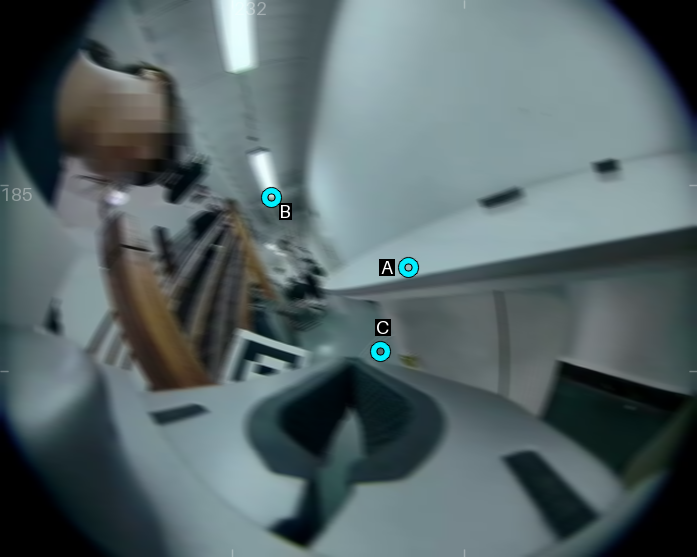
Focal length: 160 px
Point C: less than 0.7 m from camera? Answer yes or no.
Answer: No
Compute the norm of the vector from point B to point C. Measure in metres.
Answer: 2.94
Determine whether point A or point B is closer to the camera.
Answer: point A
